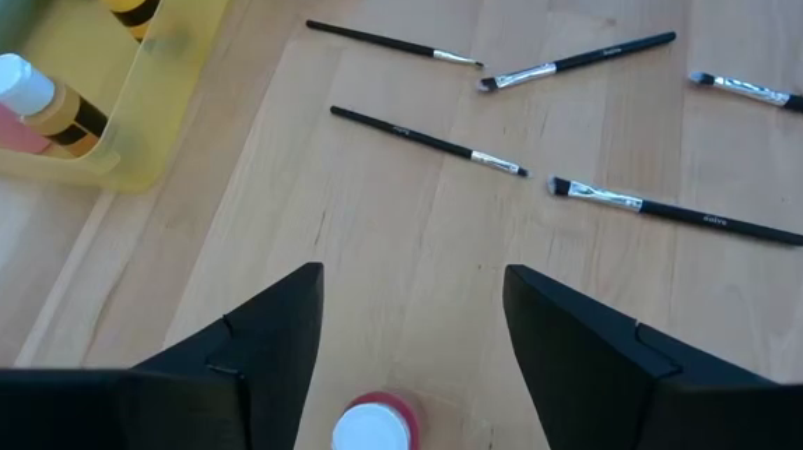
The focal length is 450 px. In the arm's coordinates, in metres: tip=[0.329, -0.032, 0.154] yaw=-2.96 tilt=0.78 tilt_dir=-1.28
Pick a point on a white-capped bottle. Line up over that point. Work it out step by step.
White-capped bottle: at (372, 428)
Going straight down, the gripper lands at: (420, 353)
Error right in the picture ≈ -0.017 m
Error up in the picture ≈ -0.035 m
Picture right, in the arm's axes = (cos(yaw), sin(yaw)) = (cos(-2.96), sin(-2.96)) = (-0.984, -0.181)
Picture up, in the arm's axes = (-sin(yaw), cos(yaw)) = (0.181, -0.984)
Move = error right · picture right + error up · picture up = -0.017 · (-0.984, -0.181) + (-0.035) · (0.181, -0.984) = (0.010, 0.038) m
Goal = tip + move = (0.329, -0.032) + (0.010, 0.038) = (0.339, 0.006) m
Distance to move = √(0.010² + 0.038²) = 0.039 m
Lined up before moving (within 0.02 m)? 0.039 ≥ 0.02, so no
